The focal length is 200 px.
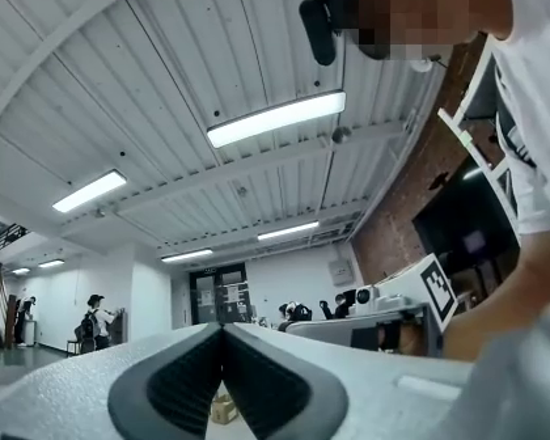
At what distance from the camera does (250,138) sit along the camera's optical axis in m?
2.21

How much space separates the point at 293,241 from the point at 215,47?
452.6 centimetres

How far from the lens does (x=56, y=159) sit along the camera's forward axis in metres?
1.37

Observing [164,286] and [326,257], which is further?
[326,257]

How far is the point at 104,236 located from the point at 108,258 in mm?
627

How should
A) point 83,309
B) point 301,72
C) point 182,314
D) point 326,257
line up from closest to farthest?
point 301,72 → point 83,309 → point 182,314 → point 326,257

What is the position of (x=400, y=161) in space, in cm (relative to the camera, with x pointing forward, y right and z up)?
(268.6, 178.9, 80.7)

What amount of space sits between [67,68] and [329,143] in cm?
281.4

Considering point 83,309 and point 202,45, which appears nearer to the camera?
point 202,45

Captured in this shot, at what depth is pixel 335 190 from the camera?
12.392ft

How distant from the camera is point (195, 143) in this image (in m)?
2.02

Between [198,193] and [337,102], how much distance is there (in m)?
2.17

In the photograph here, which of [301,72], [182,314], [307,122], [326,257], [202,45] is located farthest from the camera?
[326,257]

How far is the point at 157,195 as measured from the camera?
7.709ft

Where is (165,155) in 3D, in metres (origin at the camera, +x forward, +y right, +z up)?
(2.004, -1.235, 0.782)

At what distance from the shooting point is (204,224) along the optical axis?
3.71m

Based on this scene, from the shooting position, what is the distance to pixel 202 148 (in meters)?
2.12

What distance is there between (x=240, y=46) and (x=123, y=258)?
4.12m

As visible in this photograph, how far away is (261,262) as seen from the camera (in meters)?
5.26

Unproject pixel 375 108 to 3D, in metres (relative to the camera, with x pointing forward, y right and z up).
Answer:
(2.239, 1.268, 1.332)

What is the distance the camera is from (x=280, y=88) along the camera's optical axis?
1.75 metres

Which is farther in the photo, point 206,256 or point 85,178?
point 206,256

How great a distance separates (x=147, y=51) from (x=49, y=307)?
19.866 feet
